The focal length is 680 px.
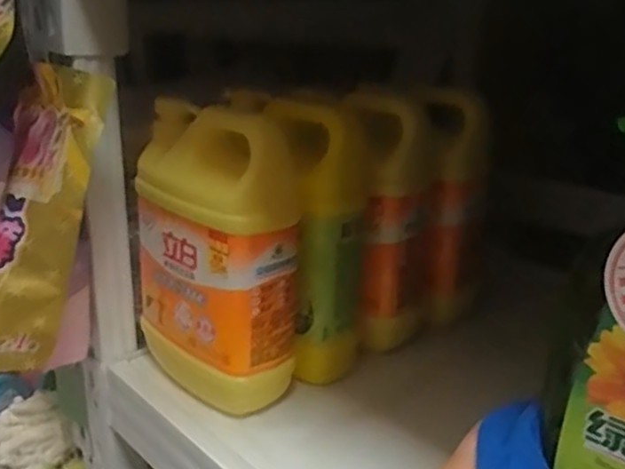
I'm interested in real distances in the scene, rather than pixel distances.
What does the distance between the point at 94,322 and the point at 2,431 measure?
0.448 m

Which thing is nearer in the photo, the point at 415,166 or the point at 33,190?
the point at 33,190

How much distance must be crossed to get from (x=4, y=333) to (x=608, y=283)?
42.1 centimetres

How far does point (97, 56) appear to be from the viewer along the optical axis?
1.682ft

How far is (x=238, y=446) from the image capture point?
47.1cm

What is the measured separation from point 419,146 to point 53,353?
1.089ft

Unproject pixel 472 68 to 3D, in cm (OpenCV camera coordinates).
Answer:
(18.5, -19.1, 79.0)

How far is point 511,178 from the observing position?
845 millimetres

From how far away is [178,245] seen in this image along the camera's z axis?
0.505m

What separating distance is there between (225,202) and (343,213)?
9.9cm

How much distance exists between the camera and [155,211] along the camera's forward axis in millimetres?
523

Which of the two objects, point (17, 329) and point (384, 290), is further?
point (384, 290)

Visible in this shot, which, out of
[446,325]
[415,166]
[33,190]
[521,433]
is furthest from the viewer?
[446,325]

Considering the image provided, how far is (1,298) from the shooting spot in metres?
0.497

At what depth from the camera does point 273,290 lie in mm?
483

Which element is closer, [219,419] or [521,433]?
[521,433]

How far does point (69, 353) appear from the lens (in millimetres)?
528

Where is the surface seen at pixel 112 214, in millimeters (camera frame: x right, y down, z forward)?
(-160, -16, 543)

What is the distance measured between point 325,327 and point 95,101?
0.239m

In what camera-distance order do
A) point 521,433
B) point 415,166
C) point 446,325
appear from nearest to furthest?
point 521,433, point 415,166, point 446,325

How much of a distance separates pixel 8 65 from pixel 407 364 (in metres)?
0.388

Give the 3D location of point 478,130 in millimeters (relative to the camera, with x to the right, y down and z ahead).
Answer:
(146, -91, 599)

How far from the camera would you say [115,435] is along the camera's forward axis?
605mm
